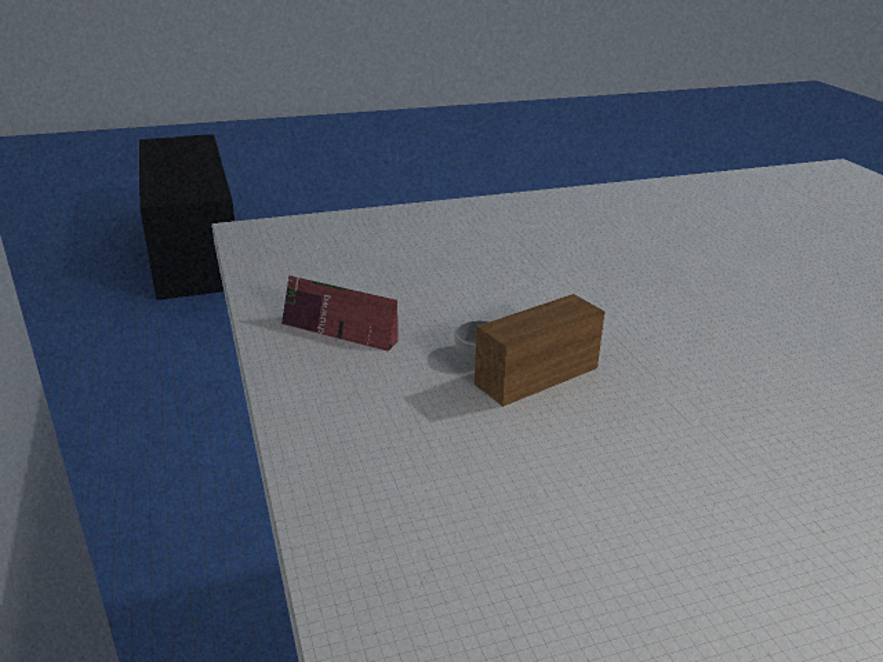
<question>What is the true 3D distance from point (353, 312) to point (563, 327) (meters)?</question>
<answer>0.230</answer>
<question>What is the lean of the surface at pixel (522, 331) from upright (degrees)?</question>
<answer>89</answer>
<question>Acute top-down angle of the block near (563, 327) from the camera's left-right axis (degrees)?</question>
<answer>35</answer>
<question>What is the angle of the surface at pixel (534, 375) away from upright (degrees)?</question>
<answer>0</answer>
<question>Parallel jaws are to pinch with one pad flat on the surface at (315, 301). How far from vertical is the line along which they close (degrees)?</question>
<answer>67</answer>
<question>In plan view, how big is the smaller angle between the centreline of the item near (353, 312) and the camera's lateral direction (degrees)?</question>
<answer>24</answer>
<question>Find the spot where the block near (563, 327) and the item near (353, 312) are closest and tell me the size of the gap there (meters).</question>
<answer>0.107</answer>
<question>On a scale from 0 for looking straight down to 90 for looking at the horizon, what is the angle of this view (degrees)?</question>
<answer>60</answer>
